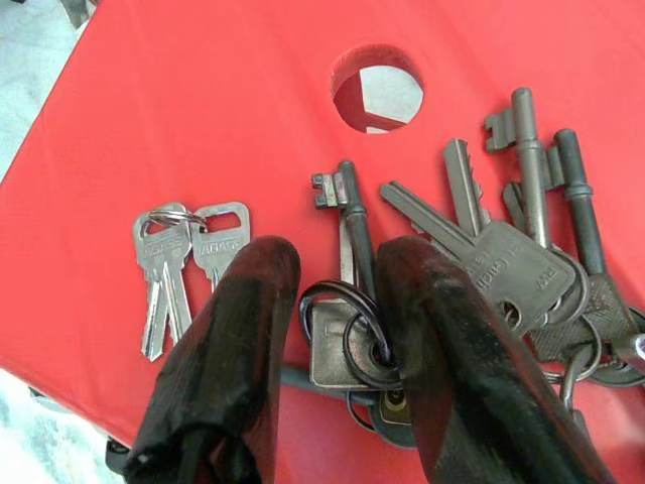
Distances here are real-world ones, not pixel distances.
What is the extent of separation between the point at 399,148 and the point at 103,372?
4.48 inches

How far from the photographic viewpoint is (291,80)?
0.145 m

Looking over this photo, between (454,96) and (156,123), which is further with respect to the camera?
(156,123)

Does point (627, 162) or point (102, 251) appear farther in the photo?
point (102, 251)

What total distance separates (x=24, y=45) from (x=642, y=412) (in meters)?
1.183

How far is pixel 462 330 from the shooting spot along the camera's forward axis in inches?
2.48

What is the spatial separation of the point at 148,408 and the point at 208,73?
0.129 m

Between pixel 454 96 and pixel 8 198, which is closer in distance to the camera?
pixel 454 96

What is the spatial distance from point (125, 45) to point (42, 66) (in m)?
0.919

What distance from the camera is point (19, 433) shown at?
65.0 cm

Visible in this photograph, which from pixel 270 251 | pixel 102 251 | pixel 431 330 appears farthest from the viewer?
pixel 102 251

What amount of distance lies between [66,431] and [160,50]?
687mm

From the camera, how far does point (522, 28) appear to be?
13.0cm

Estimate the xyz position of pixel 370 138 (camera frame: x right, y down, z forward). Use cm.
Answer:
(1.5, -3.2, 13.0)

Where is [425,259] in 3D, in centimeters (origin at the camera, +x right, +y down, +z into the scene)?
(2.3, 0.5, 9.2)

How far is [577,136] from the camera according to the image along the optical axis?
0.380 ft

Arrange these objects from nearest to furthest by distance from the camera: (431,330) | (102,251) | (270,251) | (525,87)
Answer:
(431,330)
(270,251)
(525,87)
(102,251)

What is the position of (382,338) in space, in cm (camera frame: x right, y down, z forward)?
(1.4, 2.4, 9.5)

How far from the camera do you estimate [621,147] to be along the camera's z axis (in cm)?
11.2

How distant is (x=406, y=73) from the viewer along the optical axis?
14.6cm

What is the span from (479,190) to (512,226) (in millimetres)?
14

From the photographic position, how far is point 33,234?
0.146 m

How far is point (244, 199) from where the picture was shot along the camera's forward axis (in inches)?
5.21
